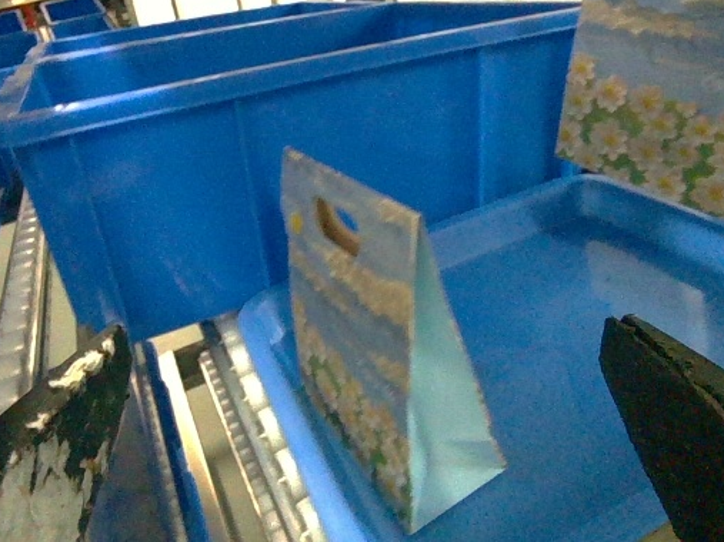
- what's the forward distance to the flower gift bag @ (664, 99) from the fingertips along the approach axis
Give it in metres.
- 0.231 m.
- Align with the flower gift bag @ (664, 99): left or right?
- Right.
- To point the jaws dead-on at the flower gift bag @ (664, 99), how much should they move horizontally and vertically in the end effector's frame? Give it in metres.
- 0.186 m to the right and 0.037 m down.
